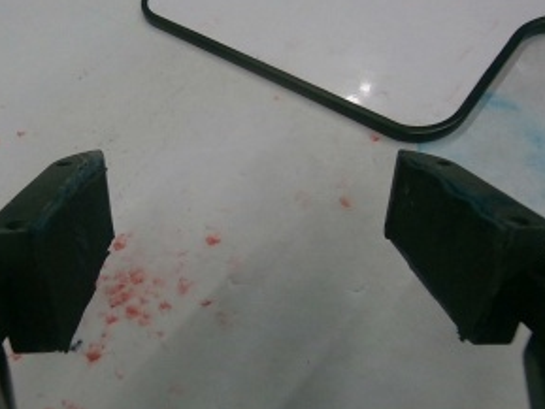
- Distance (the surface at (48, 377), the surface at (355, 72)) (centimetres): 15.2
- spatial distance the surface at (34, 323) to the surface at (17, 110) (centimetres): 13.8
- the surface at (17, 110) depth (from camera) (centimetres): 17.2
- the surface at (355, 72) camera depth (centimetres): 16.4
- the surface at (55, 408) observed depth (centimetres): 11.3
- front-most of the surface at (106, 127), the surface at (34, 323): surface at (34, 323)
